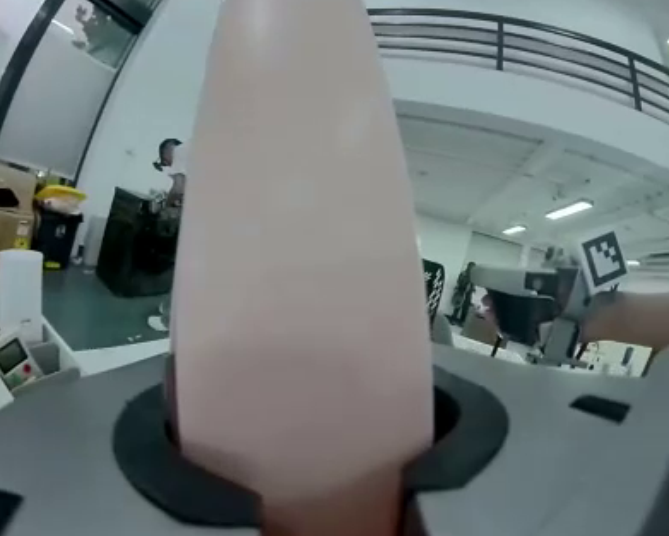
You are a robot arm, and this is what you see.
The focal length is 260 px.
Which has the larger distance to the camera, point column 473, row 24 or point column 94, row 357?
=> I'd go with point column 473, row 24.
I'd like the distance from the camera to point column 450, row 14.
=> Point column 450, row 14 sits about 1.80m away.
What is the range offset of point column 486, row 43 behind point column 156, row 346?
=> by 1.33m
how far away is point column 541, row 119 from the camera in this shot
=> Close to 1.59m.
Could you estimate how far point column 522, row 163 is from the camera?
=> 2.76m, roughly.
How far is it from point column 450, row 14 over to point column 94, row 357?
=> My estimate is 3.55m.
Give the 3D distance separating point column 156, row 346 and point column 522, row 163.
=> Close to 3.86m.
